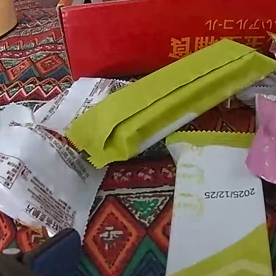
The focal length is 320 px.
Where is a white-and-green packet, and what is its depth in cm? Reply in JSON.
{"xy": [217, 230], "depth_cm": 13.2}
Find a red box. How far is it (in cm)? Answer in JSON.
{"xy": [209, 30], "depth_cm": 24.6}
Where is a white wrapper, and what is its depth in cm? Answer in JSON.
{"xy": [26, 166], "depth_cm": 14.0}
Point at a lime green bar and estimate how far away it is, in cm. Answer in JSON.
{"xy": [171, 94], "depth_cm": 18.4}
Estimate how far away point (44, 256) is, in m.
0.102
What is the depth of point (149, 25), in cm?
23.5
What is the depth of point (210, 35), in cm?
25.0
